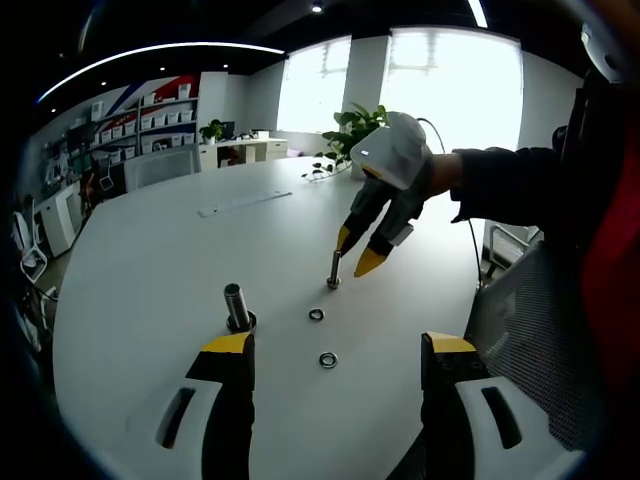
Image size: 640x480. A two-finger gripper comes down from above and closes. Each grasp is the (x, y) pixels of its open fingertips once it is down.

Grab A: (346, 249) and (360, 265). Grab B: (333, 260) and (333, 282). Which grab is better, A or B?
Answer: B

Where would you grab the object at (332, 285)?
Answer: [[324, 272], [344, 269]]

